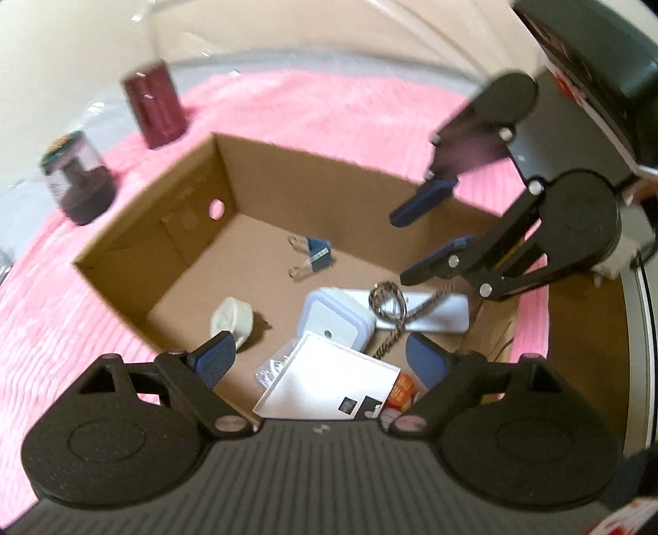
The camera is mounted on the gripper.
**Estimate how far from the lens the fluffy pink ribbed blanket near x=61, y=321 is.
1. 4 centimeters
2. 32 centimeters
3. 8 centimeters
4. 16 centimeters**
2

**Find the depth of the matt brown cardboard box near x=193, y=198.
1. 67 centimeters
2. 32 centimeters**
2

**Identify whichever of the smooth white paper booklet near x=329, y=378 and point x=329, y=211 lies farther from the camera.
1. the smooth white paper booklet near x=329, y=378
2. point x=329, y=211**
2

**does point x=340, y=412 sit further than 29 centimeters away from the lens
1. No
2. Yes**
1

**Between the smooth white paper booklet near x=329, y=378 and the matt brown cardboard box near x=193, y=198, how far is it?
1. 24 centimeters
2. 37 centimeters**
1

**Who is nearer to the camera, point x=165, y=176 or point x=213, y=311?
1. point x=213, y=311
2. point x=165, y=176**
2

